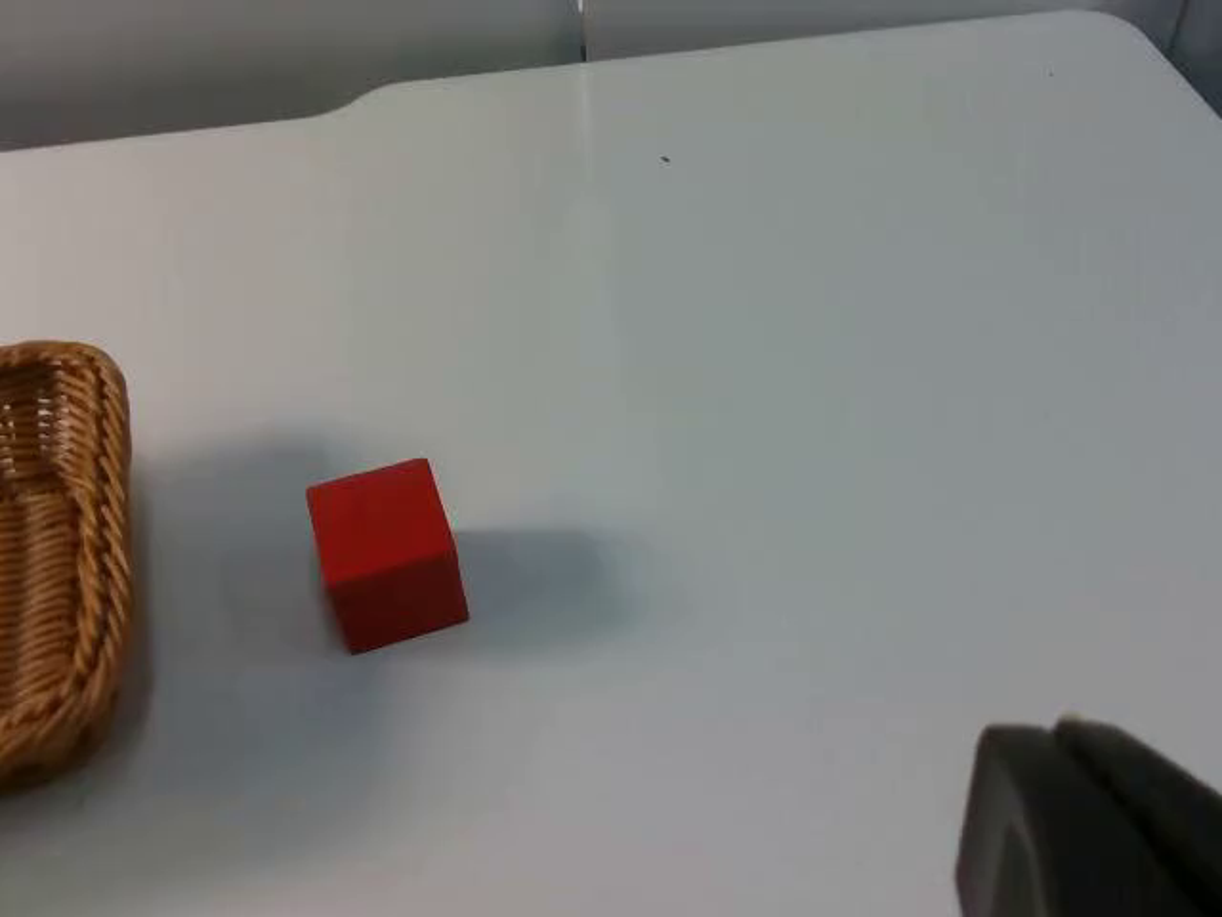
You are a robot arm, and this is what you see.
- Any idea how wide the red cube at (384, 539) is? Roughly is fine. Spell it out.
- Forty-eight millimetres.
- In the real world, how long is the red cube at (384, 539)? Roughly is fine. Spell it out.
- Sixty-seven millimetres.
- If I'm looking through this camera, how far away is the red cube at (384, 539)? Roughly is fine. Spell it out.
- Four hundred thirty-six millimetres.
